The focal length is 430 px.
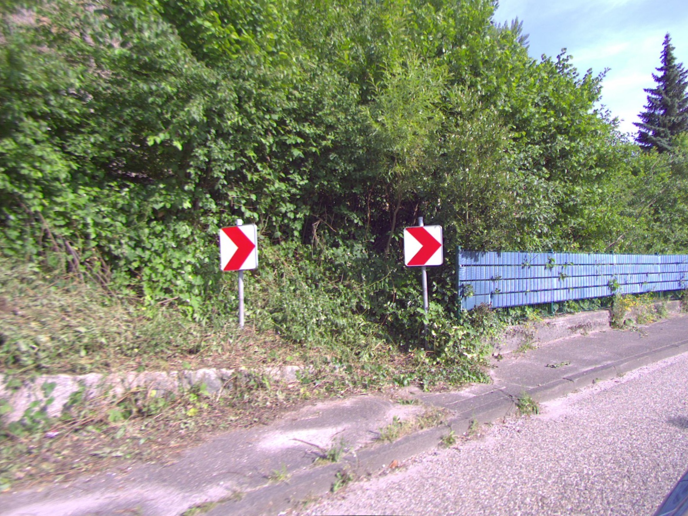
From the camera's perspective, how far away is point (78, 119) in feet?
14.5

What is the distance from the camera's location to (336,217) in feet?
23.9

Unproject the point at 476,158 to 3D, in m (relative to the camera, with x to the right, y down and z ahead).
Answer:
(1.74, -1.26, 5.51)

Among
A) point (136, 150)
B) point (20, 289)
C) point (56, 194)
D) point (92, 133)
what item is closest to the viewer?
point (20, 289)

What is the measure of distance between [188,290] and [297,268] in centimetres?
156

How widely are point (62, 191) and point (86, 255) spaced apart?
68cm

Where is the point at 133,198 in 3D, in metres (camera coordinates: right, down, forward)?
(-2.54, -0.70, 5.29)

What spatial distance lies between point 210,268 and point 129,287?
97 cm

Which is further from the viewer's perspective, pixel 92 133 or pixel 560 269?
pixel 560 269

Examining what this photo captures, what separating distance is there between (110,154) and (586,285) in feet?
25.0

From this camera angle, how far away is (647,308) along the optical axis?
8.32m

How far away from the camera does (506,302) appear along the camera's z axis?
20.3 ft

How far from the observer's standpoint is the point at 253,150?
5.55 meters

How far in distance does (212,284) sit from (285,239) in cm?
131

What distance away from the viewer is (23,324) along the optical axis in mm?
3501

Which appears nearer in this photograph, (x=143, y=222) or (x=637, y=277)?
(x=143, y=222)

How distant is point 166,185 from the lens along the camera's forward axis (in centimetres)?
513

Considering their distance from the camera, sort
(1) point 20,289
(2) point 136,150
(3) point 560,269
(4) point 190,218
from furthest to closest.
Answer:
1. (3) point 560,269
2. (4) point 190,218
3. (2) point 136,150
4. (1) point 20,289

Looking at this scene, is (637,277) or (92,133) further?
(637,277)

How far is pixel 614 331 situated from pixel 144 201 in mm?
7434

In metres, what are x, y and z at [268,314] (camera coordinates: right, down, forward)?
(-0.92, 0.67, 5.35)

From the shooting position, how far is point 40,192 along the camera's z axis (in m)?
4.30

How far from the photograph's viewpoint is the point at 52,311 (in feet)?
12.2
